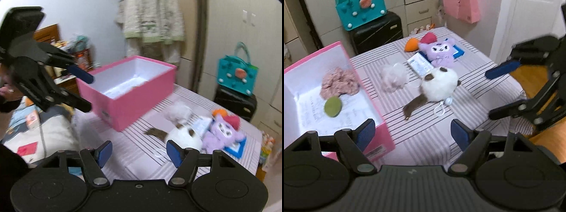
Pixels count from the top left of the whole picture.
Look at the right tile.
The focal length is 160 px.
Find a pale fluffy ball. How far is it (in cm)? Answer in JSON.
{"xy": [392, 77], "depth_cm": 37.7}
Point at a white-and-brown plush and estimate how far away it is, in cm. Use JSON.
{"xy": [438, 85], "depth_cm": 33.0}
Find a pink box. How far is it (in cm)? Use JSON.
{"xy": [383, 137], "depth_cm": 23.9}
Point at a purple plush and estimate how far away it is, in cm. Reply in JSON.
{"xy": [438, 52], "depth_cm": 41.8}
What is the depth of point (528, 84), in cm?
120.5
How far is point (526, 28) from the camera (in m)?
0.96
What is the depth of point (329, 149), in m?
0.08
